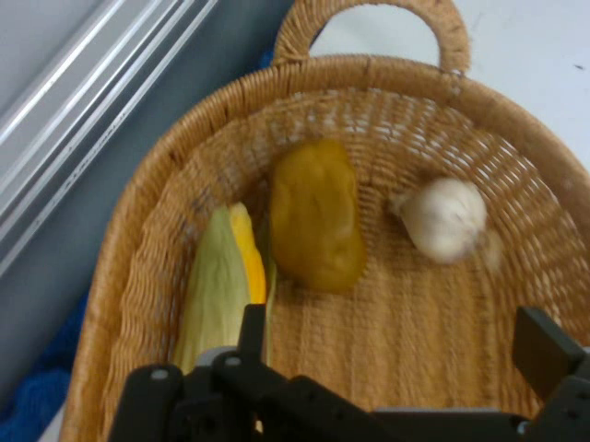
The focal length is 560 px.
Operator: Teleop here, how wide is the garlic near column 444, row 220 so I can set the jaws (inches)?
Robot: 1.8 inches.
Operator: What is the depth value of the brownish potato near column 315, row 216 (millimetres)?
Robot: 304 millimetres.
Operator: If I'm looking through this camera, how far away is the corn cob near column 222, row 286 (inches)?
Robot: 11.3 inches.
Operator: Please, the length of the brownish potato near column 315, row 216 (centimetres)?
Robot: 8.8 centimetres.
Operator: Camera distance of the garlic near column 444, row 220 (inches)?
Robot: 12.4 inches.
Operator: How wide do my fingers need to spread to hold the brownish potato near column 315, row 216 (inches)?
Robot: 2.0 inches.
